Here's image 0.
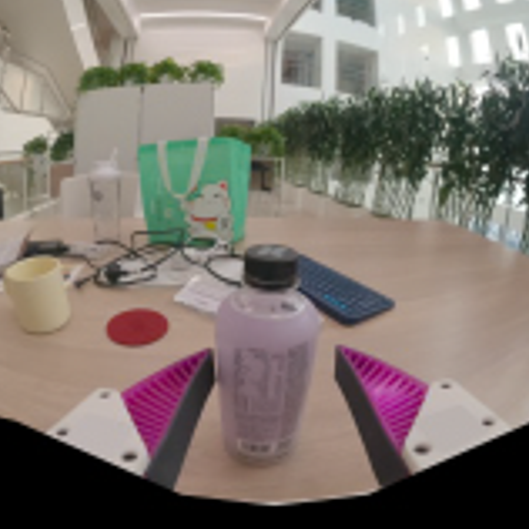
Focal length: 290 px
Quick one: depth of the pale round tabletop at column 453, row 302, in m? 0.458m
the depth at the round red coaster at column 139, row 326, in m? 0.369m
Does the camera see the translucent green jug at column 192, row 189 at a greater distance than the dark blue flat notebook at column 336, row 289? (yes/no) Yes
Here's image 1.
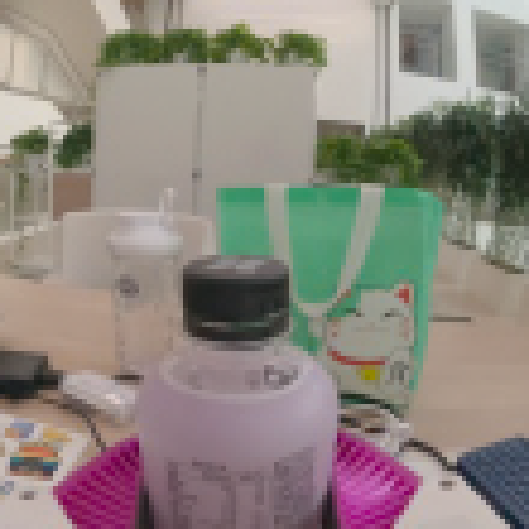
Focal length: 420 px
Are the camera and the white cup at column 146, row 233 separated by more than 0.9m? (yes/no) No
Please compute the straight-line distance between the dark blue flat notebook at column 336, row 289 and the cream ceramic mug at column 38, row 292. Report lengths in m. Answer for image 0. 0.458m
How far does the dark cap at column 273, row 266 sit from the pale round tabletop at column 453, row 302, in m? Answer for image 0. 0.470m
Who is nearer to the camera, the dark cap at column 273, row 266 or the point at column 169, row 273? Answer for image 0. The dark cap at column 273, row 266
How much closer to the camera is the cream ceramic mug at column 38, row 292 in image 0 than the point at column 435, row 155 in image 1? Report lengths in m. 3.930m
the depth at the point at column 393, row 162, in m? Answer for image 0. 2.853m
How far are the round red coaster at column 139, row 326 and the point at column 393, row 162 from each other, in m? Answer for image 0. 3.179m
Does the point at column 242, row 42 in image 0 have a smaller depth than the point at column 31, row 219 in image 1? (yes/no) No
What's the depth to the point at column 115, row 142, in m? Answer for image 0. 2.591m
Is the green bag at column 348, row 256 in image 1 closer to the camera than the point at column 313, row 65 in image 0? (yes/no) Yes
